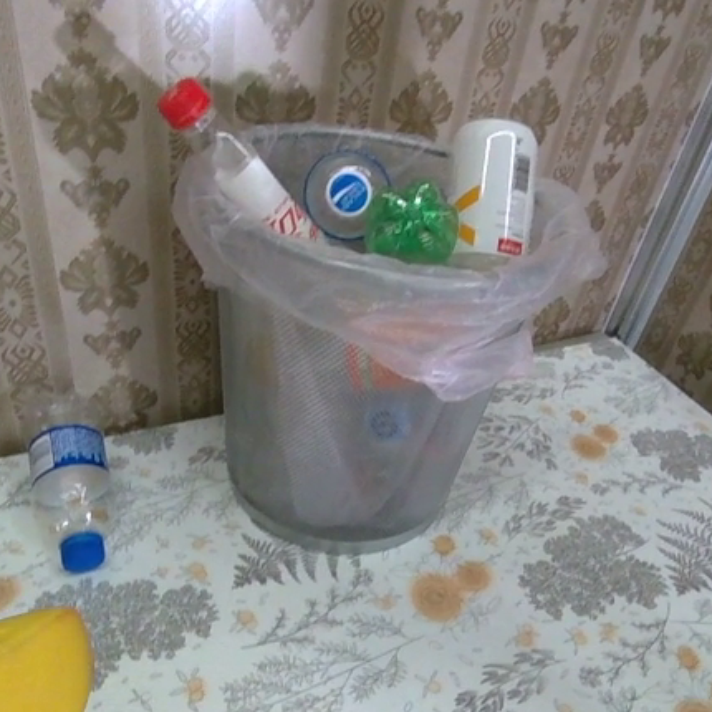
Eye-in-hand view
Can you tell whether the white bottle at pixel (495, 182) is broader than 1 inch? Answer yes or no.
yes
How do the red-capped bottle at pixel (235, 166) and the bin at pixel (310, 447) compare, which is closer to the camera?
the red-capped bottle
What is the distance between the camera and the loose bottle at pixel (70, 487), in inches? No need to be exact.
~19 inches
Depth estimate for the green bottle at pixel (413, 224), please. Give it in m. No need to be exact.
~0.41 meters
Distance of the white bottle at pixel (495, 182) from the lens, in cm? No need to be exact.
~47 centimeters
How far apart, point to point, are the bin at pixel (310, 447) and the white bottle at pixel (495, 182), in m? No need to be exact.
~0.23 meters
